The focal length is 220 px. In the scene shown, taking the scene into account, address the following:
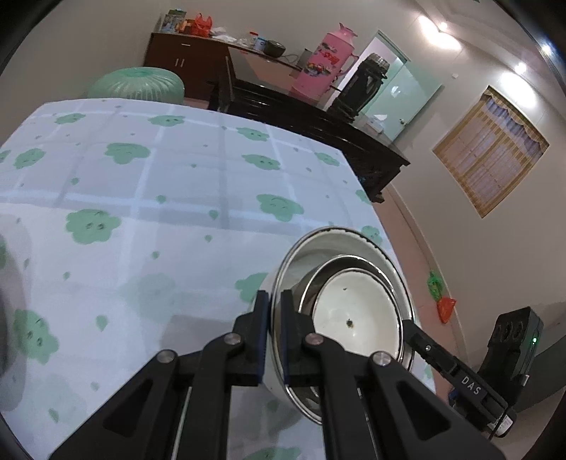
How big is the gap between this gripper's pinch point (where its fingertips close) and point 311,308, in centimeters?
2.8

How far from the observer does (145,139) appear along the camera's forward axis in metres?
0.251

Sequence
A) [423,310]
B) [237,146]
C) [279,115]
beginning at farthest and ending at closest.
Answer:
[423,310], [279,115], [237,146]

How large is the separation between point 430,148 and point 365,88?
2357 millimetres

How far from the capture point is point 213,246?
0.711 feet

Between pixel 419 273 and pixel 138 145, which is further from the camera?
pixel 419 273

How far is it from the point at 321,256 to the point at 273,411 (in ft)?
0.479

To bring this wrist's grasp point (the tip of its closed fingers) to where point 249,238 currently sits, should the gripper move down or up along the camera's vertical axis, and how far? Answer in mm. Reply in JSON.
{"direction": "up", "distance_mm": 39}

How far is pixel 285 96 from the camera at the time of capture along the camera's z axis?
1.898ft

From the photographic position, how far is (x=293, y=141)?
1.407ft

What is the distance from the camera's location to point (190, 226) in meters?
0.216

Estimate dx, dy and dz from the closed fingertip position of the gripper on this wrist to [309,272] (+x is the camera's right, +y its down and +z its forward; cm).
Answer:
(2.4, -1.3, 2.5)

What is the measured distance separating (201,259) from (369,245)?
6.30 inches

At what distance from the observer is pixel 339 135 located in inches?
29.79

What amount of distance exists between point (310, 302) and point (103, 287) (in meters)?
0.174

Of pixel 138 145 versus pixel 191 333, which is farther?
pixel 138 145

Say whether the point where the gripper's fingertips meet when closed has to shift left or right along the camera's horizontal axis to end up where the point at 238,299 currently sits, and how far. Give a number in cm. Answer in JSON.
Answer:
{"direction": "left", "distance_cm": 3.6}

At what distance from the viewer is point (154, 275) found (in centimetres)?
17.2

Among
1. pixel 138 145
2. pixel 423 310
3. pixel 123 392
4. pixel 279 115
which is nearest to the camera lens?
pixel 123 392

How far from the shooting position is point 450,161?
1933 millimetres

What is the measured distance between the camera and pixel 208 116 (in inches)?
13.85

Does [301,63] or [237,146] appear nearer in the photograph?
[237,146]

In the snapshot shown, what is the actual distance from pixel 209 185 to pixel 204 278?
0.404 ft

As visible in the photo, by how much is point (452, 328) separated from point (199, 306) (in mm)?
2921

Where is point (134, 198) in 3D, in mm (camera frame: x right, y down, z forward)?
(-158, -48, 199)

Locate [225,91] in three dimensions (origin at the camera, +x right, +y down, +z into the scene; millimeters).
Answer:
(-202, -601, 696)

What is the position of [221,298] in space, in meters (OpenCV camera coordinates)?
(-0.051, 0.052, 0.191)
